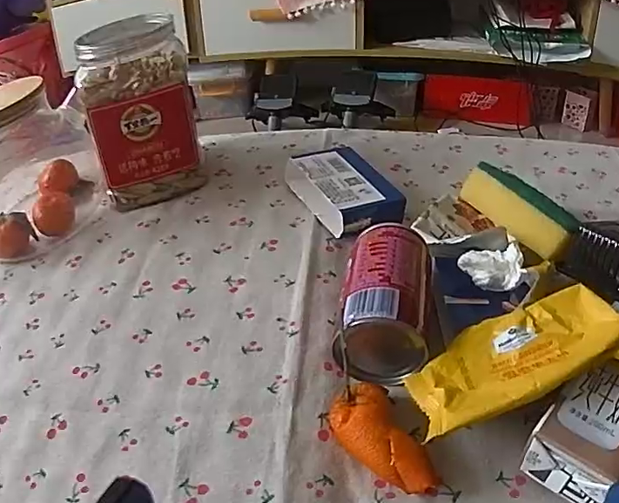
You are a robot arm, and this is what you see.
the milk carton at pixel (604, 426)/the red label at pixel (143, 117) closer to camera = milk carton
foreground pick, the blue box at pixel (343, 186) vs the yellow wrapper at pixel (521, 361) = yellow wrapper
the upright-tipped red can at pixel (388, 300) distance from viewpoint (meters) = 0.267
